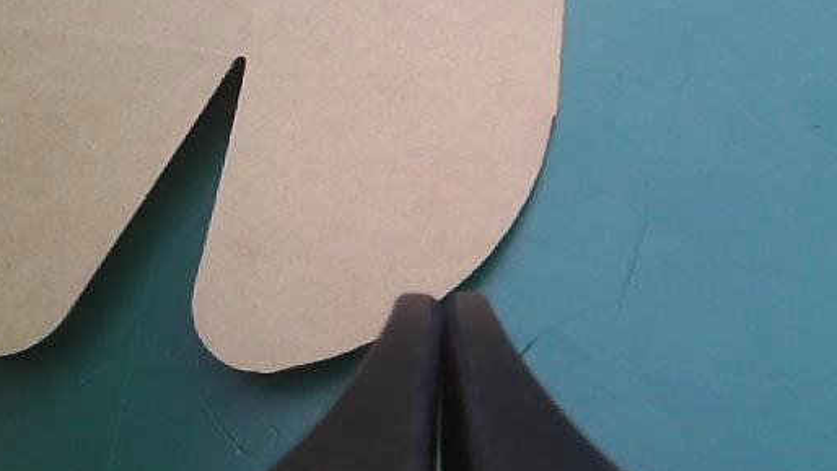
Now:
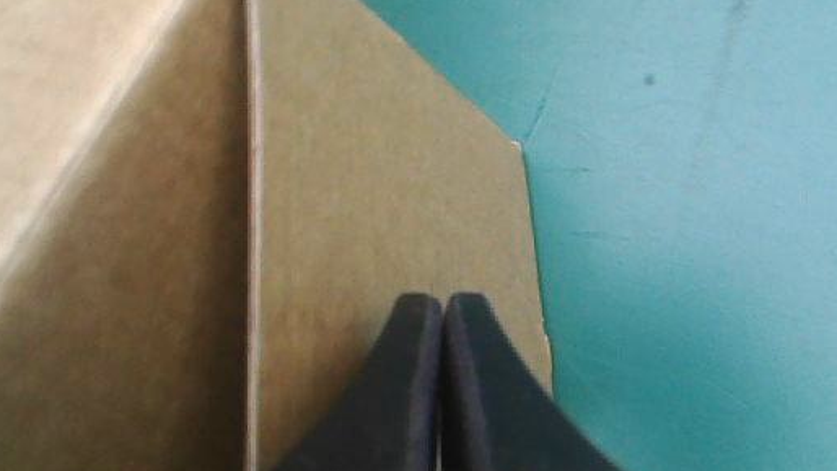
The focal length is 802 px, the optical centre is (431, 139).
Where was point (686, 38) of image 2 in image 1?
out of view
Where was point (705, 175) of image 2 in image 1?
out of view
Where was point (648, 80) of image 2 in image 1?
out of view
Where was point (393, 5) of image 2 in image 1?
out of view
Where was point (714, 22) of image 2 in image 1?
out of view
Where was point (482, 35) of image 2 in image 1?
out of view
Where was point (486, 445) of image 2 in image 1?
on the gripper
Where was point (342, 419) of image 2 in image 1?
on the gripper
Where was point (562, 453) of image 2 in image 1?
on the gripper
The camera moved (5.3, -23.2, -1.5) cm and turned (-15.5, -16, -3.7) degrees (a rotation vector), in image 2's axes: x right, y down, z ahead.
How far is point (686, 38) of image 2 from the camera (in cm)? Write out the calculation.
In image 1: out of view, so can't triangulate
Depth ≈ 26.8 cm
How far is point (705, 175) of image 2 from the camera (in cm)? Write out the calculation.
In image 1: out of view, so can't triangulate
Depth ≈ 25.8 cm
